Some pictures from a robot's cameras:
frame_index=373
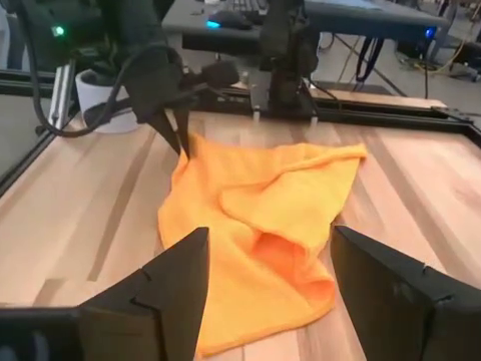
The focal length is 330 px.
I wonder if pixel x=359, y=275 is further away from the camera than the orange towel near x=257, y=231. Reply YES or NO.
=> NO
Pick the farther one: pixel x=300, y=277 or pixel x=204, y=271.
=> Pixel x=300, y=277
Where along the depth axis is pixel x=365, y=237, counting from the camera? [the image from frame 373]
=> 93 mm
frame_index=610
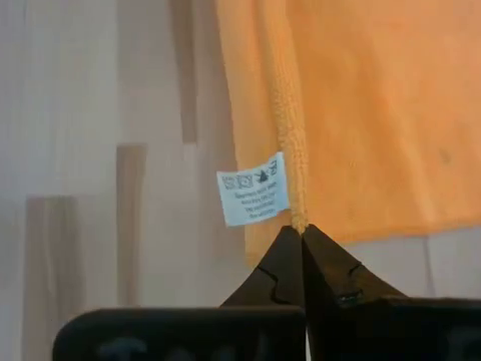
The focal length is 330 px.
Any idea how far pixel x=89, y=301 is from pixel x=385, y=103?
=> 202 mm
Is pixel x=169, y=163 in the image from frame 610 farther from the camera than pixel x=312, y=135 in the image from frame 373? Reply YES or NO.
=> NO
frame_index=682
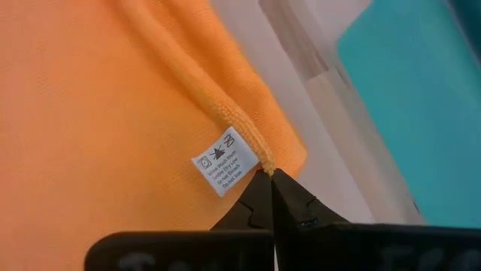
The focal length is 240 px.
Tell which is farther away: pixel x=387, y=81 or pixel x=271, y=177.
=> Pixel x=387, y=81
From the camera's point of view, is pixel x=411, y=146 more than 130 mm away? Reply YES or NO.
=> YES
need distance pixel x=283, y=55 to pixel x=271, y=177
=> 126 mm
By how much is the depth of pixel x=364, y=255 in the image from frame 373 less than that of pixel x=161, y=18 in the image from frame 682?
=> 71 mm
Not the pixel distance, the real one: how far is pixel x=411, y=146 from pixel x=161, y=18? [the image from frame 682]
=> 222 mm
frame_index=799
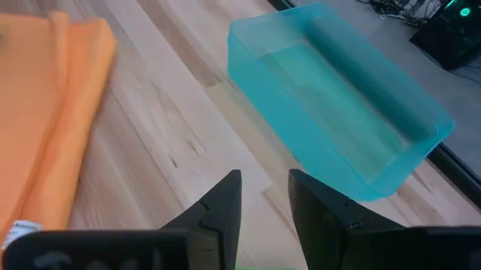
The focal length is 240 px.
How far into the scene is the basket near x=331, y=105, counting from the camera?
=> 361 mm
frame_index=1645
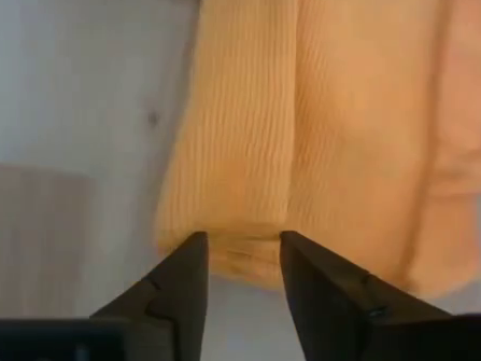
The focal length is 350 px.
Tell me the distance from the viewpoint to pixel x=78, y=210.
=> 126 mm
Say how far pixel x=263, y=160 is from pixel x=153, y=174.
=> 47 mm
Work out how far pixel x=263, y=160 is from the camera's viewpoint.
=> 115 mm
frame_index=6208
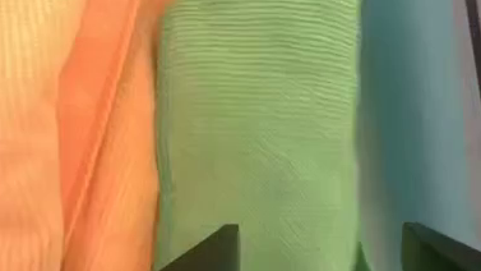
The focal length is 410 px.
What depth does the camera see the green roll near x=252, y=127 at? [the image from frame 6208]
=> 147 mm
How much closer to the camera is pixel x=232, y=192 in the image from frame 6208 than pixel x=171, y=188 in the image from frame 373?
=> 263 mm
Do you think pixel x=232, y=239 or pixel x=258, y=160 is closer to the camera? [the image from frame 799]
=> Pixel x=232, y=239
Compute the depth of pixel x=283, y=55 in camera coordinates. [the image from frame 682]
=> 190 mm
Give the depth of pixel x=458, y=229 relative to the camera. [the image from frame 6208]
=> 178 mm
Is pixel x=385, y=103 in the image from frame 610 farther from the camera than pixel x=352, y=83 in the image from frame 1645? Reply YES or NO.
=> YES
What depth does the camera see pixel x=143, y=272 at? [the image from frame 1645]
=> 130 mm
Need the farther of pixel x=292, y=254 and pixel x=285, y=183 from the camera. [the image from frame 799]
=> Pixel x=285, y=183
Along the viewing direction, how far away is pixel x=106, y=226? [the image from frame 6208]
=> 135 mm
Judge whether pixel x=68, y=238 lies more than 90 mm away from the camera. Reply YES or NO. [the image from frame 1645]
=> YES
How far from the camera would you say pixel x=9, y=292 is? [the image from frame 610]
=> 167 mm
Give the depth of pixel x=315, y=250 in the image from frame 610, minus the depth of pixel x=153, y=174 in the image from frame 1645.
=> -53 mm
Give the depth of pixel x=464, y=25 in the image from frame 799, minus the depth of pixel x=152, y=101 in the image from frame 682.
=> 1841 mm
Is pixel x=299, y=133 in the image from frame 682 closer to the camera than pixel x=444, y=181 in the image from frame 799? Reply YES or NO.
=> YES
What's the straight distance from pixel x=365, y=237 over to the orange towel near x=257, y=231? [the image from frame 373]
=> 255 mm
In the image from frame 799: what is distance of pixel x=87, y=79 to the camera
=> 283 mm
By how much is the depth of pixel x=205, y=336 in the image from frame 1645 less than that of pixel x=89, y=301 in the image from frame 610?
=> 38 mm
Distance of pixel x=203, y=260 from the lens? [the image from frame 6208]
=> 81 mm
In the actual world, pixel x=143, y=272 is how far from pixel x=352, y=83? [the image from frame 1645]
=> 113 mm
